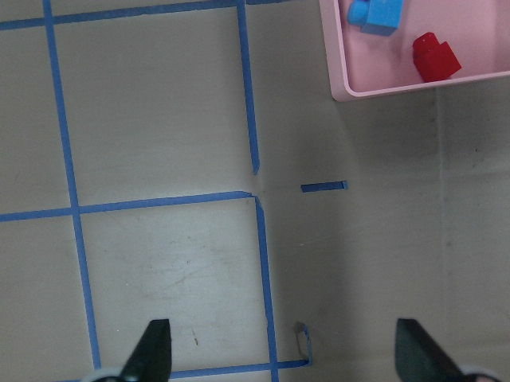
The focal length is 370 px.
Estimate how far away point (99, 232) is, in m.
0.485
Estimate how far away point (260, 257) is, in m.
0.488
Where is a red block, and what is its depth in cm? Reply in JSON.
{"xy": [436, 63], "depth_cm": 43.3}
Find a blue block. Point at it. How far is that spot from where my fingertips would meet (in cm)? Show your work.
Where the fingertips would meet: at (285, 324), depth ~ 16.0 cm
Blue block: at (378, 16), depth ~ 42.4 cm
Ahead = object depth - fingertip depth = 42.4 - 16.0 = 26.4 cm
Right of the fingertips ~ 12.7 cm
Down from the fingertips ~ -26.1 cm
Total distance = sqrt(ahead**2 + right**2 + down**2) = sqrt(26.4**2 + 12.7**2 + (-26.1)**2) = 39.2 cm
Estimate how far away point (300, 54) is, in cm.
46.3
